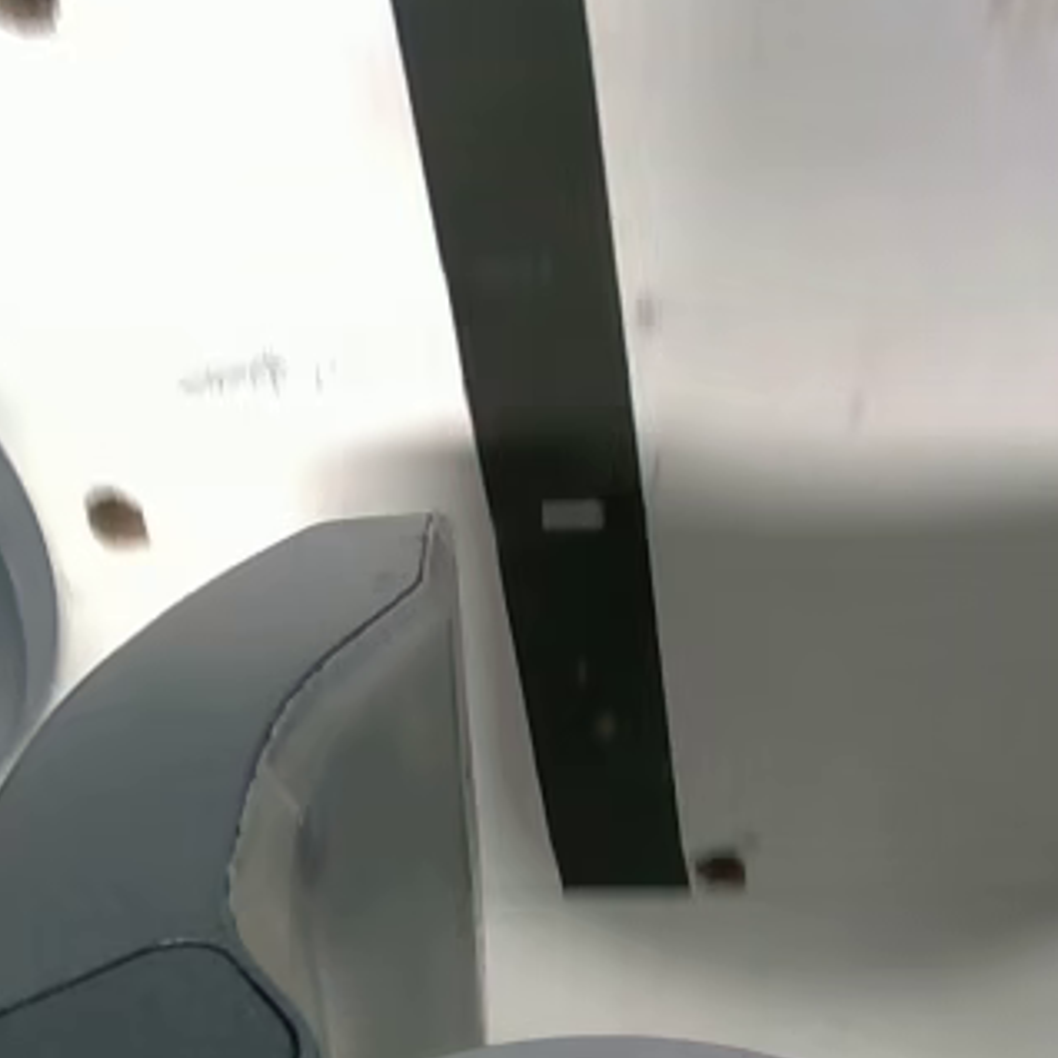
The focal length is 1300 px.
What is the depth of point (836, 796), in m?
0.187
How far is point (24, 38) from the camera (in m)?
0.143
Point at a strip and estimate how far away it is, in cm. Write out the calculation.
Position in the image: (550, 414)
Edges: (462, 378), (622, 348)
Size in the image = sqrt((622 - 462)^2 + (378 - 348)^2) = 163 px
Real size: about 2.0 cm
Depth = focal length * real size / size in the image = 1300 * 2.0 / 163 = 16.0 cm
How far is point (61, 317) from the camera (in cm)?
16.3
